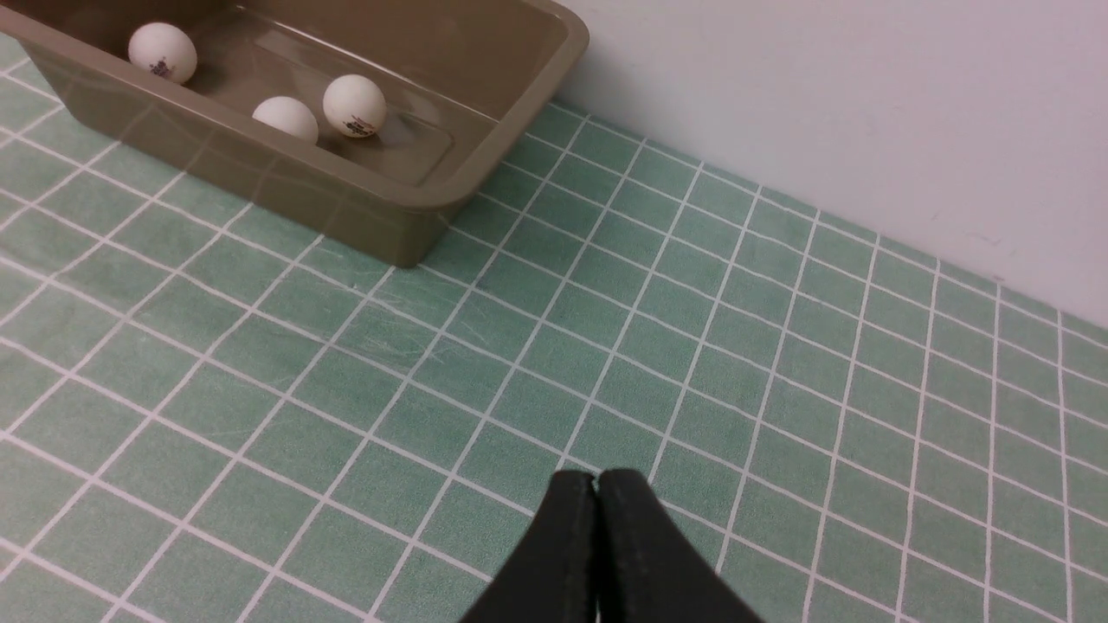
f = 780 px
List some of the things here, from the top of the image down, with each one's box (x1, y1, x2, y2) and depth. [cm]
brown tray: [0, 0, 589, 267], 57.7 cm
white ball: [128, 22, 197, 84], 50.7 cm
white ball: [323, 74, 387, 138], 51.6 cm
white ball: [253, 96, 319, 145], 49.4 cm

